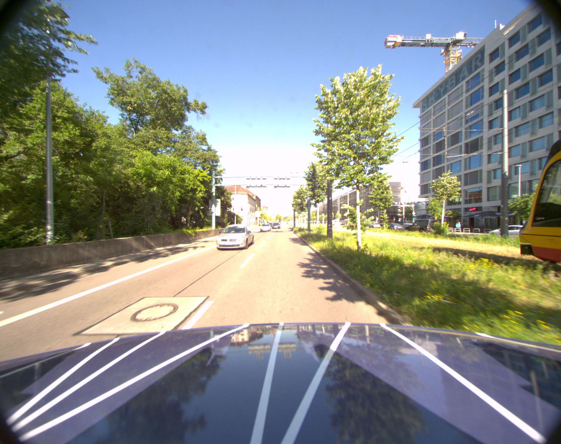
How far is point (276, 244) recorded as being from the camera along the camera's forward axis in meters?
14.4

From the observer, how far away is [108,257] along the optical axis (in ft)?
27.6

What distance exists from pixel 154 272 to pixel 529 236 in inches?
435

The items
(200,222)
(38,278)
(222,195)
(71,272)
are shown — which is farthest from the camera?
(222,195)

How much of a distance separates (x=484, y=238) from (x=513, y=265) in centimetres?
147

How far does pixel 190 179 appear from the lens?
713 inches

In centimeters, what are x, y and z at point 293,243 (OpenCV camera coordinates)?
(96, 149, 1537)

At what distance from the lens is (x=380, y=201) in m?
28.5

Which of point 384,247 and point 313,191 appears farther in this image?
point 313,191

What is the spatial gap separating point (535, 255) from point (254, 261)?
8.29m

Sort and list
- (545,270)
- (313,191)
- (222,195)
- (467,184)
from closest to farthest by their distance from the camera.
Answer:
(545,270), (313,191), (222,195), (467,184)

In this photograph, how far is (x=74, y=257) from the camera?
706cm

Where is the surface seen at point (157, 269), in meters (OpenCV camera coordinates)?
(-4.69, 1.71, 7.47)

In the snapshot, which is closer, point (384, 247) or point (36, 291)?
point (36, 291)

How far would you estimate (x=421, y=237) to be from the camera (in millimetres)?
17155

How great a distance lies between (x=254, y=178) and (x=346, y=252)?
55.0 ft

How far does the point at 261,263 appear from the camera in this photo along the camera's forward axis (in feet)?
26.2

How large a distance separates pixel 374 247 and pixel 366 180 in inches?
135

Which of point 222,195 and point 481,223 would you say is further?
point 481,223

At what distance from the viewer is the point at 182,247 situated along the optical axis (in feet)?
42.5

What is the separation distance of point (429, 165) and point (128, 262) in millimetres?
62344

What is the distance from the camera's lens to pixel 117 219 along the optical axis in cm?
1445

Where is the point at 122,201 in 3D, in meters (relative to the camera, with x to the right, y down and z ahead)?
(-11.28, -1.59, 13.95)
